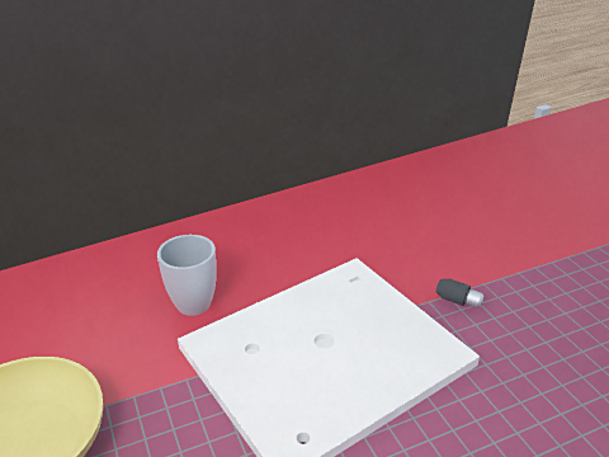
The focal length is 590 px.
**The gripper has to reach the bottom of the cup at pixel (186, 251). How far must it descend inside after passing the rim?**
2.0 inches.

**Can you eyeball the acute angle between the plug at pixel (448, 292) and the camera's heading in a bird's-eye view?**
59°.

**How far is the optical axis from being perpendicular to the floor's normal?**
35°.

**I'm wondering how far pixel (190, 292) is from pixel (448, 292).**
8.8 inches.

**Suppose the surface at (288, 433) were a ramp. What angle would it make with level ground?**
0°.

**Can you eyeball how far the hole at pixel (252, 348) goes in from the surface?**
0.2 inches.

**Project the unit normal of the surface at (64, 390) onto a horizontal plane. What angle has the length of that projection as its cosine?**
50°.

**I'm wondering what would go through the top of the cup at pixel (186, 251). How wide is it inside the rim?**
1.7 inches.

